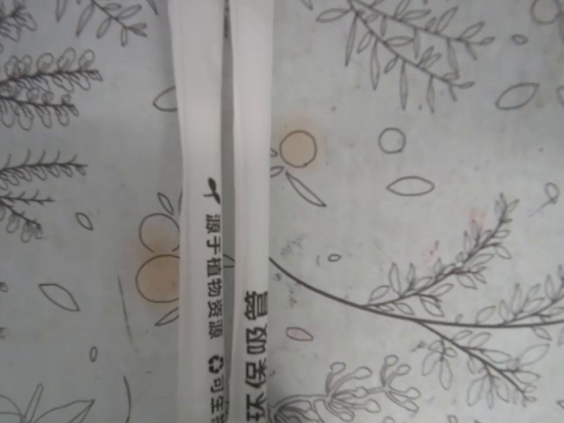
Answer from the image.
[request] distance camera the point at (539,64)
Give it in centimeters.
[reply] 10.4 cm from the camera.
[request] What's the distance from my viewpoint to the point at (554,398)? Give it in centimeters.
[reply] Around 10.9 cm.
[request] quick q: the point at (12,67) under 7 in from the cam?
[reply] Yes.
